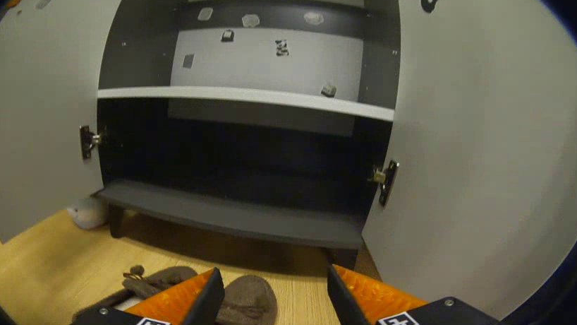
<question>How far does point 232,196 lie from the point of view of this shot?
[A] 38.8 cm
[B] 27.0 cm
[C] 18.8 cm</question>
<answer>[A]</answer>
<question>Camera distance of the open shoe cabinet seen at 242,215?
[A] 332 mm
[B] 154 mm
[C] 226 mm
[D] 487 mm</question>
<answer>[A]</answer>
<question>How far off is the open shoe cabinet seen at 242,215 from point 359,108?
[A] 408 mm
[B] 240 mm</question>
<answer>[B]</answer>
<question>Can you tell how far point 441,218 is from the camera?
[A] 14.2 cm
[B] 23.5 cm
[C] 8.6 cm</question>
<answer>[A]</answer>
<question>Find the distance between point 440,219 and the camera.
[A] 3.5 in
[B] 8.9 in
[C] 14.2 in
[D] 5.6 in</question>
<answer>[D]</answer>
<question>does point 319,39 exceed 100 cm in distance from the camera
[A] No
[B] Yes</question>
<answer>[A]</answer>
